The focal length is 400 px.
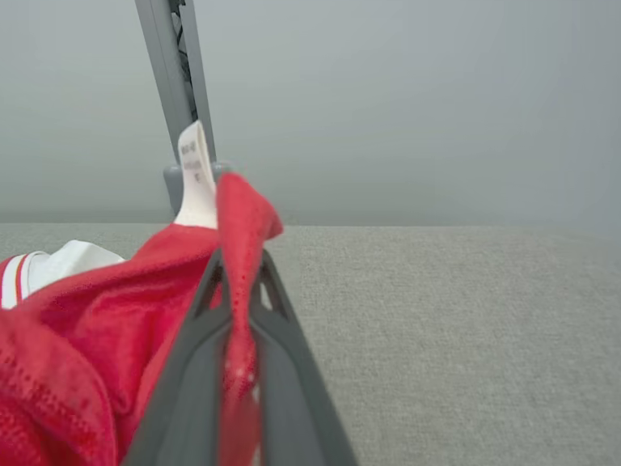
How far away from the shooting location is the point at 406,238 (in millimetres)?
351

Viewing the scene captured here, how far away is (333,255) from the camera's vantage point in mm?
328

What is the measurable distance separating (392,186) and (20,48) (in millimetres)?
553

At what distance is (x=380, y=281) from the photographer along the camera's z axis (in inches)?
12.03

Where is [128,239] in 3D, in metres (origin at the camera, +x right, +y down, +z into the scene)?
(-0.166, 0.005, 0.344)

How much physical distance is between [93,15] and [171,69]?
109mm

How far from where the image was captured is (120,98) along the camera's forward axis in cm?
51.1

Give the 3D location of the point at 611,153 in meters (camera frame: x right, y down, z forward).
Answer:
(0.400, -0.107, 0.584)

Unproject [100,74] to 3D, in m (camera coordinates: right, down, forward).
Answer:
(-0.276, -0.211, 0.486)

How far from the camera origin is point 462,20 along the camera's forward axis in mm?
463

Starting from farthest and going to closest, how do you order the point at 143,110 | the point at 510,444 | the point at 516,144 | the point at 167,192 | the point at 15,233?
1. the point at 167,192
2. the point at 516,144
3. the point at 143,110
4. the point at 15,233
5. the point at 510,444

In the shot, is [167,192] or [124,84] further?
[167,192]

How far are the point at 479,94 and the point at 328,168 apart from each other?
0.21 m

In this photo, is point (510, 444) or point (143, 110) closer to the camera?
point (510, 444)

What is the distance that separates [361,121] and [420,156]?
4.14 inches

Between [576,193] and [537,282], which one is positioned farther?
[576,193]

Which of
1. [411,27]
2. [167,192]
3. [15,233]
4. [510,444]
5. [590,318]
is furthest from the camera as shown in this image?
[167,192]

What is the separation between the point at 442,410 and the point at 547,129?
1.519 ft

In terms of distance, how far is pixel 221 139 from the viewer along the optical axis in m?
0.57

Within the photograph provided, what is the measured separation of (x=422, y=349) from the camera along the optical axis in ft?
0.86

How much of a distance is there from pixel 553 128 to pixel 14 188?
2.744 feet

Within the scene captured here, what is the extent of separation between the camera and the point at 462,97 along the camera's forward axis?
0.53 meters

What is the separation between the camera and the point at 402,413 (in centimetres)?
23.2
